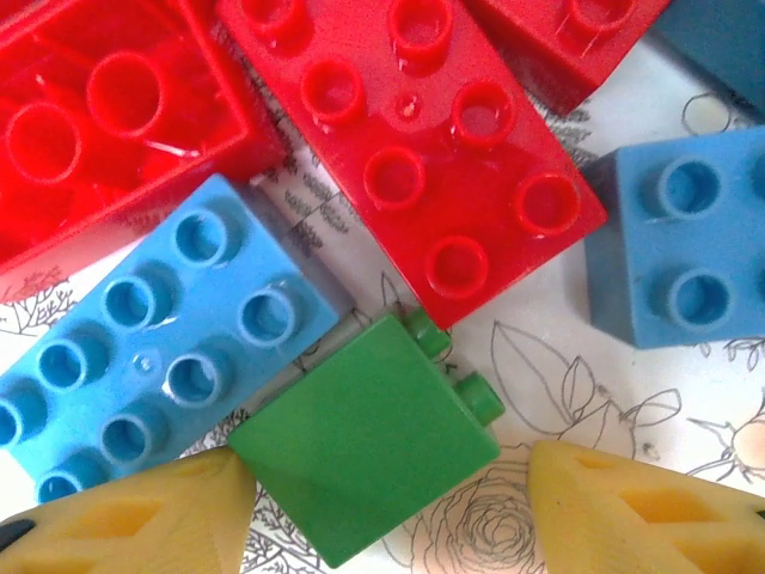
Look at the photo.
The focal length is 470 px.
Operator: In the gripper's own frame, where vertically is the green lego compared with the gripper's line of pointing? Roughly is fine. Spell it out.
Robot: Up eleven millimetres
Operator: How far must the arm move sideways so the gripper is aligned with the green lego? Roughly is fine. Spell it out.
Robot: Left five millimetres
